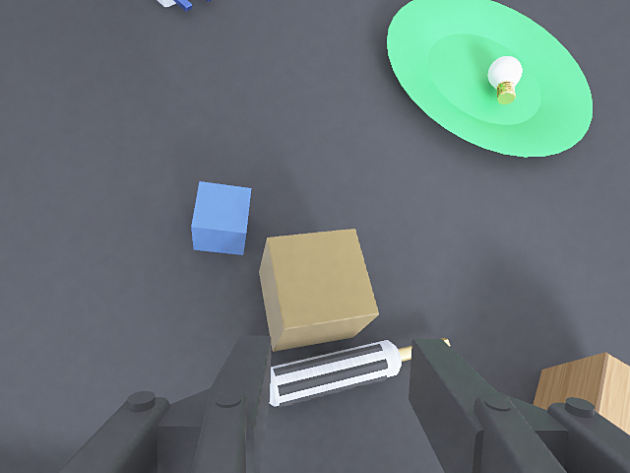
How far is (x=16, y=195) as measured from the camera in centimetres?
25.4

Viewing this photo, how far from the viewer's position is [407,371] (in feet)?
0.835

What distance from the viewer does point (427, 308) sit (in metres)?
0.275

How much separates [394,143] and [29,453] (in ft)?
0.945

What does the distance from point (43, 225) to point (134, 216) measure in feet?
0.159

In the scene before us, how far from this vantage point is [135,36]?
1.074 feet

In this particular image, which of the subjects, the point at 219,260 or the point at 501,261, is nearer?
the point at 219,260

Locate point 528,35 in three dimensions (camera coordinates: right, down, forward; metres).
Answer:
(0.200, -0.188, 0.411)

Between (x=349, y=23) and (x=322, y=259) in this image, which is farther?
(x=349, y=23)

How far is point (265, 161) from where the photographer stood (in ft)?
0.987

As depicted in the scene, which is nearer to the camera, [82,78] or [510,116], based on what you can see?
[82,78]

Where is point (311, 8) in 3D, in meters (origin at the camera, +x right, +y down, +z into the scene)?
(-0.003, -0.200, 0.383)

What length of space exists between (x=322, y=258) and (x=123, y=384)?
119mm

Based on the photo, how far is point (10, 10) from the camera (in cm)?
31.5

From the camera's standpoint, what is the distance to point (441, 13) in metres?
0.399

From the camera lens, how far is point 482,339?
0.898 ft

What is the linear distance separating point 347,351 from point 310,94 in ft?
0.660
